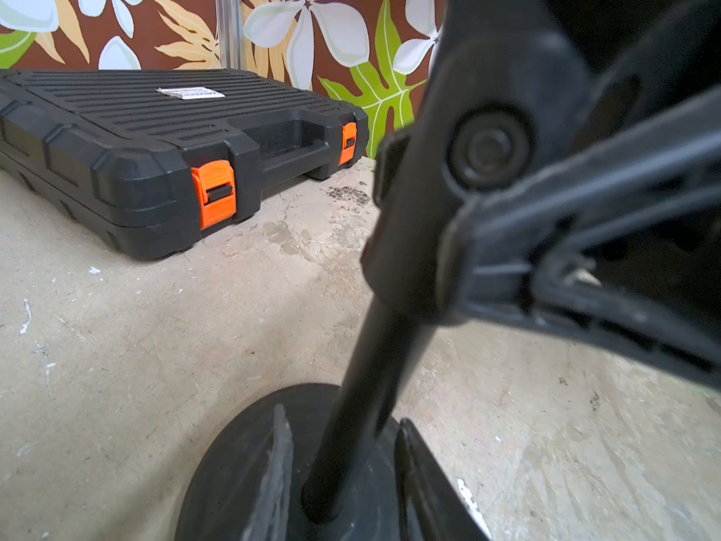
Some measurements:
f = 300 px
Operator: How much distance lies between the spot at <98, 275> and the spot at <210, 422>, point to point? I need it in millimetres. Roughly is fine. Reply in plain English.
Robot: Going straight from the spot at <98, 275> to the spot at <210, 422> covers 147 mm.
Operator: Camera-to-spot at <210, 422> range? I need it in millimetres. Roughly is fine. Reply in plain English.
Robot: The distance between the lens and the spot at <210, 422> is 158 mm.
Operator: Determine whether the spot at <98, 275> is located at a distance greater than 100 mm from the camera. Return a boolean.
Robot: True
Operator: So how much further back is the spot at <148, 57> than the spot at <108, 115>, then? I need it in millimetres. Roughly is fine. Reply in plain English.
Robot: The front-to-back separation from the spot at <108, 115> back to the spot at <148, 57> is 213 mm.
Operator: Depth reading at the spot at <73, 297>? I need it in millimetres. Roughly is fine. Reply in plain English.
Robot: By my estimate, the spot at <73, 297> is 196 mm from the camera.
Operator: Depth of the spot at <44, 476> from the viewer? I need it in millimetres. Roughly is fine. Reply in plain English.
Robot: Measured from the camera, the spot at <44, 476> is 127 mm away.
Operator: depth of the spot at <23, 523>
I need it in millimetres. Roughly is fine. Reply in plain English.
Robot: In this image, the depth of the spot at <23, 523> is roughly 115 mm.
